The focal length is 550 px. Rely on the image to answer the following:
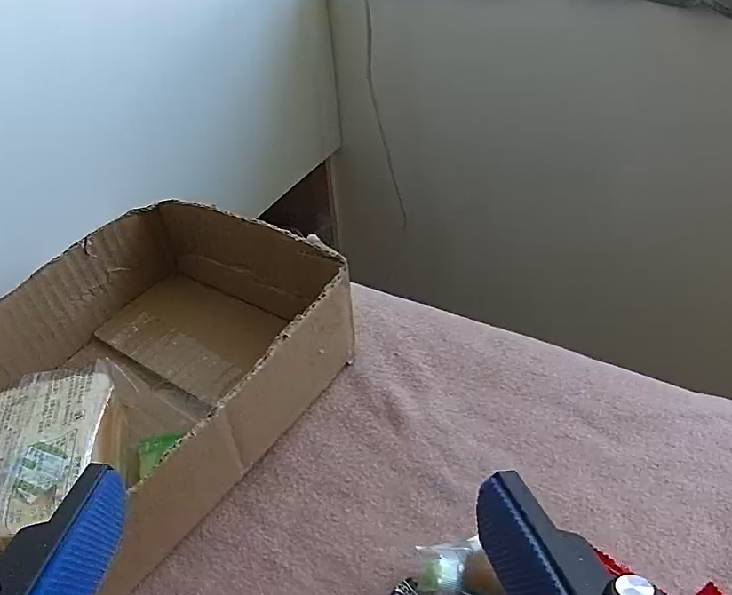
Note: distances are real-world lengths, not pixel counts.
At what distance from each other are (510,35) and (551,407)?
485 millimetres

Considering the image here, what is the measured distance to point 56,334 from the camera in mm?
305

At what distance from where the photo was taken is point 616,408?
0.275 metres

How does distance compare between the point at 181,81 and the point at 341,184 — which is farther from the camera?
the point at 341,184

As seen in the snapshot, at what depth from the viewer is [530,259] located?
0.746 metres

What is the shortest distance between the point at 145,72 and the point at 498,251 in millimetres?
522

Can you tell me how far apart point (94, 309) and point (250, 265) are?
0.110 metres

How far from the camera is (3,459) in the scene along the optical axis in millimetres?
210

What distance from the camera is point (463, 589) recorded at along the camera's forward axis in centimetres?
20.2

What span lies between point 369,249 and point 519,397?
2.008 feet

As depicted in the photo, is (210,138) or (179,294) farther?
(210,138)

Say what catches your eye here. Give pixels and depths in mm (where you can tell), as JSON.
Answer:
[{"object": "pink-covered worktop", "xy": [605, 409], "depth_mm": 275}, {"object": "small green candy", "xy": [159, 452]}]

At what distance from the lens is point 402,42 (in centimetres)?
65.3

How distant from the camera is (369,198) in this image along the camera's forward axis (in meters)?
0.819

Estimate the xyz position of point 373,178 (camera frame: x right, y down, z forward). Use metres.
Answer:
(0.013, -0.174, 0.795)

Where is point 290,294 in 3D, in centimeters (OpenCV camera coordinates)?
(-4.4, -0.2, 31.9)

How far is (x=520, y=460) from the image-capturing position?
256mm

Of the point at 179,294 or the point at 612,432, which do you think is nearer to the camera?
the point at 612,432
